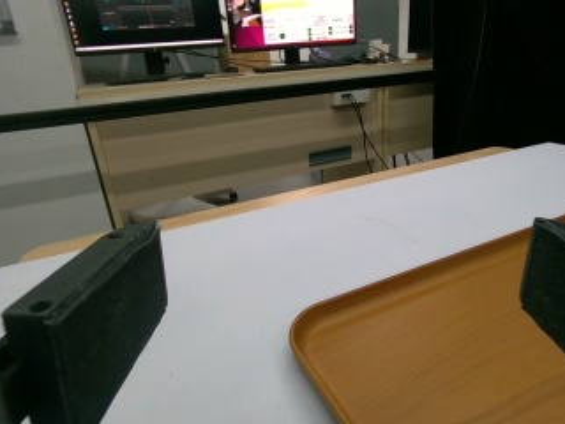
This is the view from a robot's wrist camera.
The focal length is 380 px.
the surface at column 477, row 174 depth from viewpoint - 519 mm
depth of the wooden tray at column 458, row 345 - 221 mm
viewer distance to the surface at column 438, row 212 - 409 mm
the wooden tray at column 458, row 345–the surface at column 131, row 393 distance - 190 mm
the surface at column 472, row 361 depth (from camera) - 208 mm
